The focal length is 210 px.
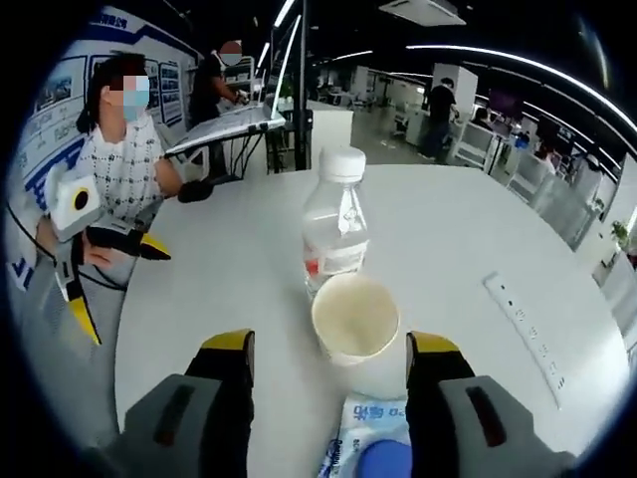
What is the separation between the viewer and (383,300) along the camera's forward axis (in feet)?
0.54

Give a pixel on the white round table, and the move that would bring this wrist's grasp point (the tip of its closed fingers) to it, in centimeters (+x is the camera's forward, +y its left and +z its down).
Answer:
(229, 289), offset (12.3, 14.2, 0.7)

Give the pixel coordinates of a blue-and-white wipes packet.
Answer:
[373,449]

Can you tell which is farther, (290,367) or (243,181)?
(243,181)

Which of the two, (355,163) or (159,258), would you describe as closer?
(355,163)

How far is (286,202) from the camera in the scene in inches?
16.02

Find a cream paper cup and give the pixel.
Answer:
(355, 324)

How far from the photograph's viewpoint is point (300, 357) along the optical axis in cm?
19.4

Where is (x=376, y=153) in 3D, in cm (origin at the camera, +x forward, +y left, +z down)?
(281.6, -70.6, -129.3)

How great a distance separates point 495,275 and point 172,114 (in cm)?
433.9

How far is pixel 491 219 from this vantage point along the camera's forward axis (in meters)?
0.42

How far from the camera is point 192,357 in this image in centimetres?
17.4

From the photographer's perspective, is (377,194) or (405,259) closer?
(405,259)

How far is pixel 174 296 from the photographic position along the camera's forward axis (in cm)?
23.0

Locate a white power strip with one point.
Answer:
[527,339]

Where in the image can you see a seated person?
(118, 150)

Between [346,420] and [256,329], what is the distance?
5.47 inches

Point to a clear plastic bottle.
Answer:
(334, 235)

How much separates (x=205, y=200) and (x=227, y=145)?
1499mm

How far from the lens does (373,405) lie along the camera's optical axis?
141mm

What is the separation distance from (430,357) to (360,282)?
0.11m

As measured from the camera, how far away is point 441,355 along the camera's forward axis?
0.08 metres

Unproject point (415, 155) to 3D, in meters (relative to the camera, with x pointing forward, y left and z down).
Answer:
(2.994, -1.415, -1.406)
